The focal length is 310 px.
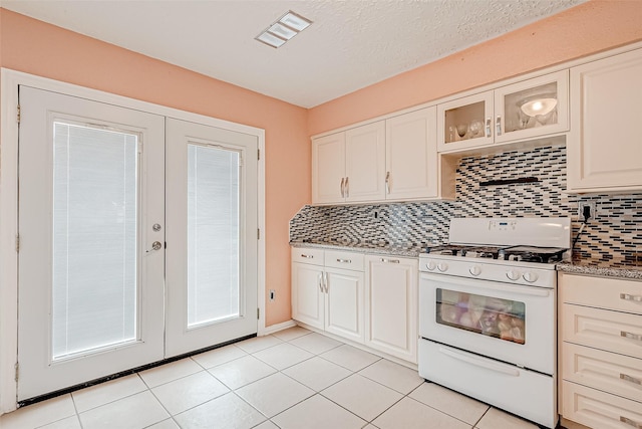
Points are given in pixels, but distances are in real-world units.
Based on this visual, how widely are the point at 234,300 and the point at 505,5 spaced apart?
311 cm

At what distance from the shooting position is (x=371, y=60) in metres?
2.59

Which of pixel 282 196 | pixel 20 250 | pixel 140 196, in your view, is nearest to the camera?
pixel 20 250

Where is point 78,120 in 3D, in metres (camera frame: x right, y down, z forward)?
(-1.71, -0.67, 2.19)

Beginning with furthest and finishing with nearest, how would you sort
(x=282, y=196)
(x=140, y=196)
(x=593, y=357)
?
(x=282, y=196), (x=140, y=196), (x=593, y=357)

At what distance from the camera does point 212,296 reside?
9.44ft

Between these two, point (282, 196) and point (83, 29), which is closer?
point (83, 29)

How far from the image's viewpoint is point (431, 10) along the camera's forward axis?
77.2 inches

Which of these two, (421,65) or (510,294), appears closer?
(510,294)

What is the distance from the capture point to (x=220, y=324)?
290 cm

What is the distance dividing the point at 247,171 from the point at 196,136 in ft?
1.88

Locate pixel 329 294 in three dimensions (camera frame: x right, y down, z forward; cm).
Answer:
(8, 80, 309)

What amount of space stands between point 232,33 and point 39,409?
2.77 metres

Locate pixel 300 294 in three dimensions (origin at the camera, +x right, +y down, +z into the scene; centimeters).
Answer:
(-23, 88, 342)

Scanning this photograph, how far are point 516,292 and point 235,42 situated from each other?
2573 mm

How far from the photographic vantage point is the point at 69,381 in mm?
2145

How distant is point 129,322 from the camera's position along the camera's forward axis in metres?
2.42

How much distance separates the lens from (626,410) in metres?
1.58

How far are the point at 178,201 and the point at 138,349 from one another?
121 cm

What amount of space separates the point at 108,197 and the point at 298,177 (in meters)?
1.86

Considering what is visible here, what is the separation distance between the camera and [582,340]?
1.71m

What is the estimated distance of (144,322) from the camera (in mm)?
2477
